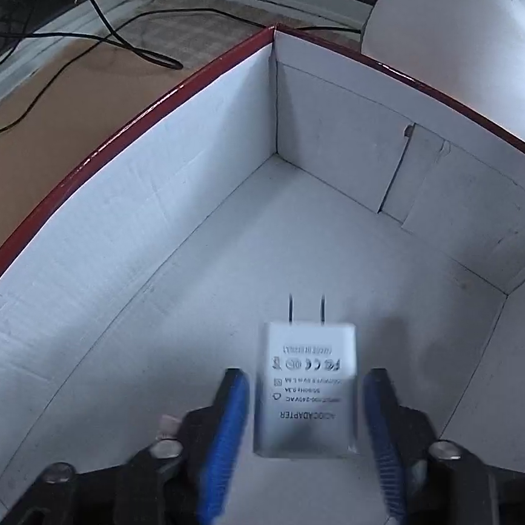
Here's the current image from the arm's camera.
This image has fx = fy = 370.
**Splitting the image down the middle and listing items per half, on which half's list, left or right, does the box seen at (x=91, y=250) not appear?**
Right.

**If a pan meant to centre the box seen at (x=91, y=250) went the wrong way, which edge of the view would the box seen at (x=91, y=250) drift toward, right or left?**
Left.

